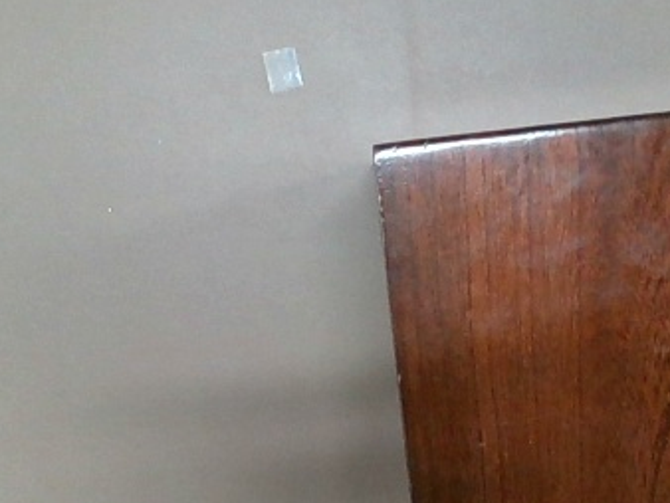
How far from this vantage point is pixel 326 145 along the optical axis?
571 mm

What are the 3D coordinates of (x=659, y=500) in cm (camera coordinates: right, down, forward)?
(16.2, 12.4, 37.3)

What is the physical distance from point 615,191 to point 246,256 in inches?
11.62

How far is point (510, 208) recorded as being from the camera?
1.195ft

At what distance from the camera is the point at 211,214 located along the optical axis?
1.893ft

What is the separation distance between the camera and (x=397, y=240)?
1.206 ft

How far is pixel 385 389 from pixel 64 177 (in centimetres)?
28.8

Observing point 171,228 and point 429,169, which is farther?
point 171,228

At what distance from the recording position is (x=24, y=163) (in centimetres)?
57.9

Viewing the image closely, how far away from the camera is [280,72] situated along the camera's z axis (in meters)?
0.57

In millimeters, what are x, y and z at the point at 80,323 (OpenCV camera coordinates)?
(-194, 55, 587)

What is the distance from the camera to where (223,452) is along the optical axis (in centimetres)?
58.9

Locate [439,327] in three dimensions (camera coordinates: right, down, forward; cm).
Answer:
(5.0, 3.7, 37.0)

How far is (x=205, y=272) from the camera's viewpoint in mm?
580

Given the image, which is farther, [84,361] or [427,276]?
[84,361]

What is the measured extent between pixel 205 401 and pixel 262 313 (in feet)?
0.27

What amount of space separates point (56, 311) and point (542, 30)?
16.43 inches

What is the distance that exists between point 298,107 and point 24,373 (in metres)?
0.29

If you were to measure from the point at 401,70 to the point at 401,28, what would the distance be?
0.03 m

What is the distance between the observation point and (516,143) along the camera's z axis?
1.187 feet

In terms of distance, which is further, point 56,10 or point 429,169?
point 56,10
